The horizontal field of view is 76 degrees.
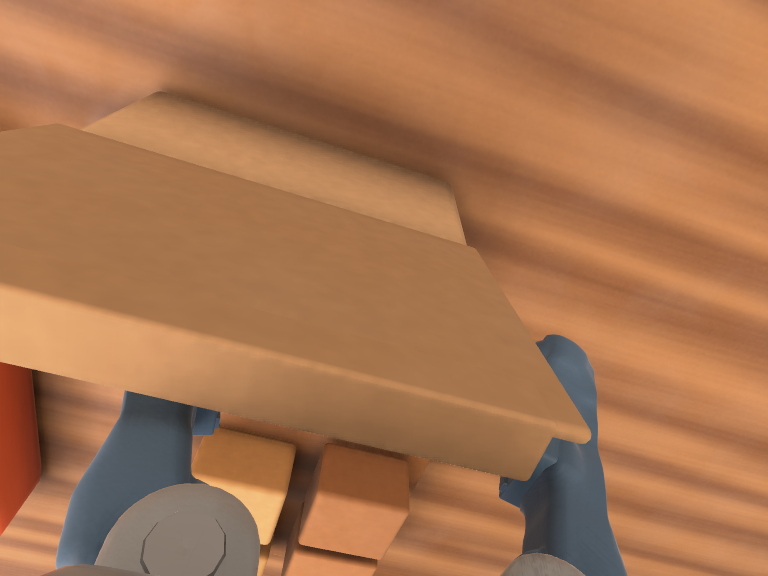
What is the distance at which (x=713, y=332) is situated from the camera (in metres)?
0.255

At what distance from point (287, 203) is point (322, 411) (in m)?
0.077

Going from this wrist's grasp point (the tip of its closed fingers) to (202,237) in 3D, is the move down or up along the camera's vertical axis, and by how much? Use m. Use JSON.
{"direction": "up", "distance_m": 0.018}

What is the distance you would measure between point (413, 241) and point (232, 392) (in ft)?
0.263

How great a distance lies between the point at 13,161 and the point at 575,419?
0.117 meters

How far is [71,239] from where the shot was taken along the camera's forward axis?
0.254 ft

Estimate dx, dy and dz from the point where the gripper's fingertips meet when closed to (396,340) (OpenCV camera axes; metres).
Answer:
(0.003, 0.000, -0.042)

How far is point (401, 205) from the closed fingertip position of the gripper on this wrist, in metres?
0.064

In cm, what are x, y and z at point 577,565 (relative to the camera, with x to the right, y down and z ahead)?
(3.0, 4.2, 7.5)

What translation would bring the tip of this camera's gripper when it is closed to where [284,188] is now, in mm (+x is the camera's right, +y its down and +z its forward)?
(-30, -40, 32)

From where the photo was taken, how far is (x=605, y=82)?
191mm

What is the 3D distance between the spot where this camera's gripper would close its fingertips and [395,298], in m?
0.027

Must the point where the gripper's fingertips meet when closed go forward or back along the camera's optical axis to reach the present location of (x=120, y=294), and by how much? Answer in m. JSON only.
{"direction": "back", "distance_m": 0.055}

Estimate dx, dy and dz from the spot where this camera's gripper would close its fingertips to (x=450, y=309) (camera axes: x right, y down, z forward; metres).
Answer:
(0.015, -0.004, -0.023)

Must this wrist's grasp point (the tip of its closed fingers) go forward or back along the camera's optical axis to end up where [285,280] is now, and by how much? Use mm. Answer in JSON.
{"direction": "back", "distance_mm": 34}

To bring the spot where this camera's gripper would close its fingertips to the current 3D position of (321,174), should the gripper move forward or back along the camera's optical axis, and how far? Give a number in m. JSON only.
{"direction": "forward", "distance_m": 0.051}

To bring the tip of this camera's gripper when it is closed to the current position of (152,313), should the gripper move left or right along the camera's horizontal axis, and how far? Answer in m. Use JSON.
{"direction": "left", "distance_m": 0.030}

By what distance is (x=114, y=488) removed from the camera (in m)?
0.063

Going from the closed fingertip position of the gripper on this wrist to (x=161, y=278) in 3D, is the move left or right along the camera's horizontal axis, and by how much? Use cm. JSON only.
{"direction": "left", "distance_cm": 3.3}

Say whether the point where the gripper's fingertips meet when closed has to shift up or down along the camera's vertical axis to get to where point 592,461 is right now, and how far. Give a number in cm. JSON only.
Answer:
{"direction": "down", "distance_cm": 2.5}
